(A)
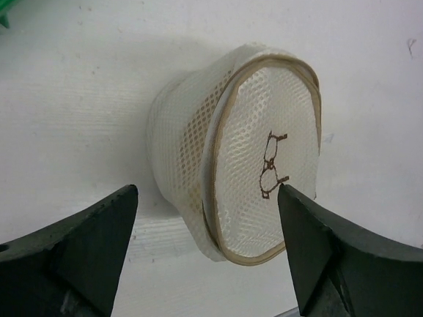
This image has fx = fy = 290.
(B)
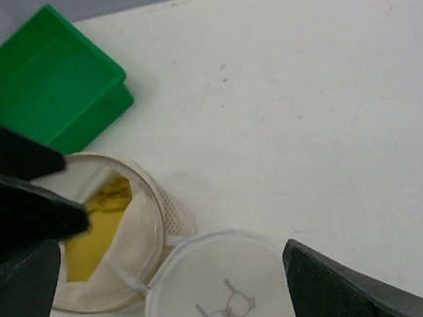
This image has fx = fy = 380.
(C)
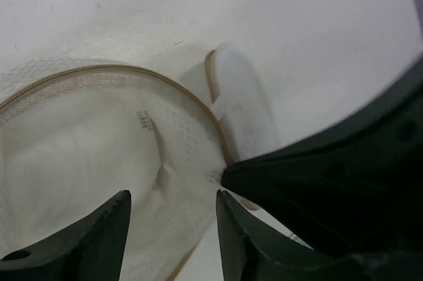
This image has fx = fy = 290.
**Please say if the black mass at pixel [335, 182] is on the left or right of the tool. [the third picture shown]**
Looks like right.

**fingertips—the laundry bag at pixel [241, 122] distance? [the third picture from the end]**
Roughly 2.4 in.

